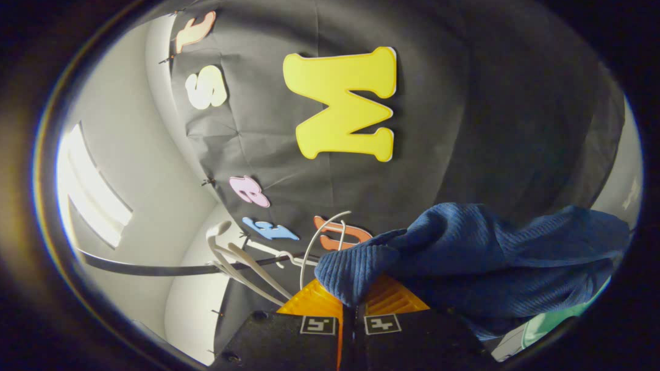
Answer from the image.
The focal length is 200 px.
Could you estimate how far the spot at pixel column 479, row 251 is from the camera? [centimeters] approx. 10.2 cm
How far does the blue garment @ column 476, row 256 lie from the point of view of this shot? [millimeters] approx. 102 mm
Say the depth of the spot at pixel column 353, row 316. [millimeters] approx. 76 mm
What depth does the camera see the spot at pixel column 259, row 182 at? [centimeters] approx. 82.1 cm
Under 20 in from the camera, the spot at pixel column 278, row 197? no
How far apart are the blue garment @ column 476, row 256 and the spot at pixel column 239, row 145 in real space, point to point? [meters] approx. 0.834 m
